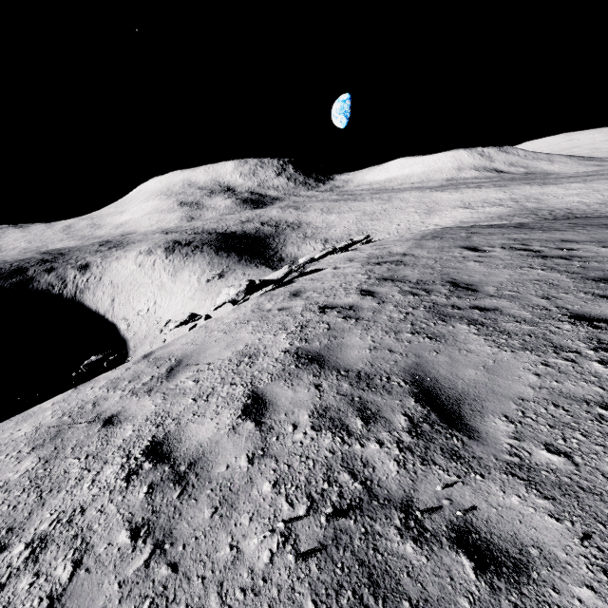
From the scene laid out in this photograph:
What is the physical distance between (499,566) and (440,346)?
106 inches

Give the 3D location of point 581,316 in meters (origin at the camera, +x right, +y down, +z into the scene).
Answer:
(4.06, 0.19, 4.44)

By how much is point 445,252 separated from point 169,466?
9.51 m

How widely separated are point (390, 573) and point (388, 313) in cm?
413

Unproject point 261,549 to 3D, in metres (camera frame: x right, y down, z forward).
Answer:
(-0.28, 1.61, 1.99)

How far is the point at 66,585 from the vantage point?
1.94 metres

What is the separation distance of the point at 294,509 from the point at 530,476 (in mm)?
1751

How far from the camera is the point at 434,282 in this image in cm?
688

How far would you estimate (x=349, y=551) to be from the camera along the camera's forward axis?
1917 mm

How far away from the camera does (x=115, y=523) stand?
230 cm

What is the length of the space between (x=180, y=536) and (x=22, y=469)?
2.46 metres

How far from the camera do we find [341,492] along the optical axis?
230 centimetres

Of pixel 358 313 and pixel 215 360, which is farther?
pixel 358 313

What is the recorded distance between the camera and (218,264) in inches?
2633

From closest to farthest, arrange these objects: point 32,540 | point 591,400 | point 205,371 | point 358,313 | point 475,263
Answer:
point 32,540 < point 591,400 < point 205,371 < point 358,313 < point 475,263

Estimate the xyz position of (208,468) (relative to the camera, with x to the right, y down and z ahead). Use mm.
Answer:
(-842, 1454, 2682)

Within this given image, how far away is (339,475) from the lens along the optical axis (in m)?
2.45

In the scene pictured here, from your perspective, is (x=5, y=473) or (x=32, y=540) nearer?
(x=32, y=540)

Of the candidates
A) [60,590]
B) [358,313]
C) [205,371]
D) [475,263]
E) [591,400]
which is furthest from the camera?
[475,263]

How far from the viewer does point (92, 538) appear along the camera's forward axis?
222 cm

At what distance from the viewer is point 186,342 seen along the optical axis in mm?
6574

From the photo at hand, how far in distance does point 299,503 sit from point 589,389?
3.02 meters

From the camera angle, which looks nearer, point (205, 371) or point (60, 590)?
point (60, 590)
